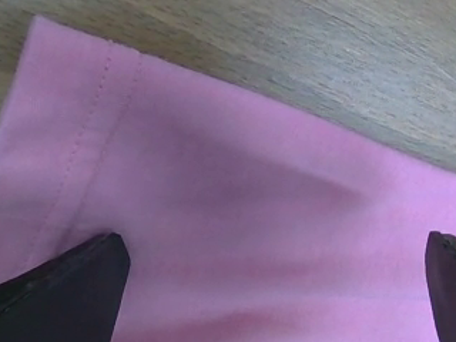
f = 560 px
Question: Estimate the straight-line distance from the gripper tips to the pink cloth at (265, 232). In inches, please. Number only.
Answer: 0.6

